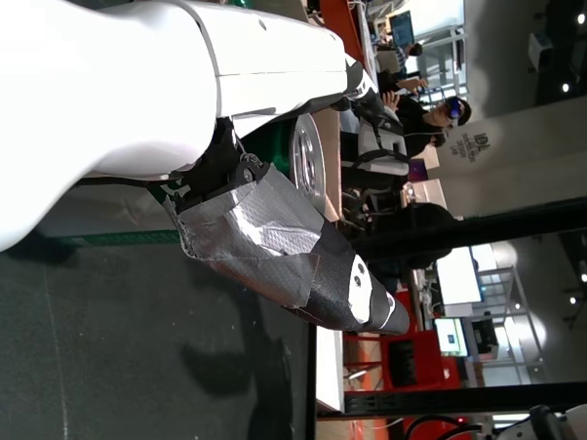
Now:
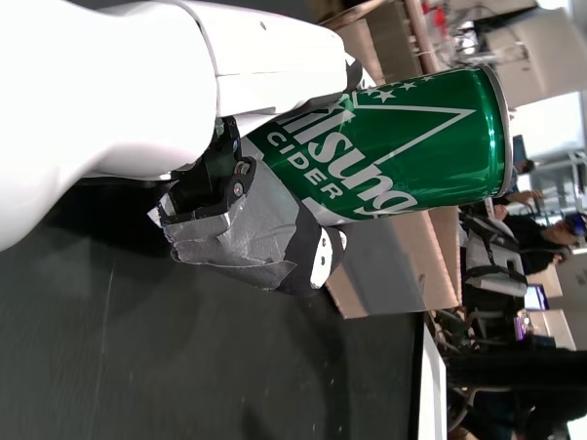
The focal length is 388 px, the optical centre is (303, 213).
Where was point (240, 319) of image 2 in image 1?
[159, 264]
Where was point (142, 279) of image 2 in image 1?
[70, 257]
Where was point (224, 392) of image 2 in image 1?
[157, 323]
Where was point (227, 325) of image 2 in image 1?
[149, 272]
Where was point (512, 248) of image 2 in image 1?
[397, 132]
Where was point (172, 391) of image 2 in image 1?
[116, 335]
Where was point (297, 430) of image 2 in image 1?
[220, 333]
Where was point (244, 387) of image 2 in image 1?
[172, 315]
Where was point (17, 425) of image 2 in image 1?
[4, 392]
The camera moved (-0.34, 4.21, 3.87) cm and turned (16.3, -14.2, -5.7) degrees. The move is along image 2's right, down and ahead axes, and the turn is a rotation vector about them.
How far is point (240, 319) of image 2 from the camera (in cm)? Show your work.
Same point in image 1: (159, 264)
Lens distortion: small
With the camera's turn undone = (159, 264) rotated by (-16.3, 14.2, 5.7) degrees = (245, 367)
Shift in y = 367 - 319 = 48 px
Pixels from centre = 367 - 213 = 154 px
Depth = (focal length × move down - pixels from centre × move ahead) / shift = (388 × 4.21 - 154 × 3.87) / 48 = (1633.48 - 595.98) / 48 = 1037.5 / 48 = 21.6 cm
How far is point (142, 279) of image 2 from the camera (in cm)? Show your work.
Same point in image 1: (70, 257)
Lens distortion: small
With the camera's turn undone = (70, 257) rotated by (-16.3, 14.2, 5.7) degrees = (168, 346)
Shift in y = 346 - 279 = 67 px
Pixels from centre = 346 - 213 = 133 px
Depth = (focal length × move down - pixels from centre × move ahead) / shift = (388 × 4.21 - 133 × 3.87) / 67 = (1633.48 - 514.71) / 67 = 1118.77 / 67 = 16.7 cm
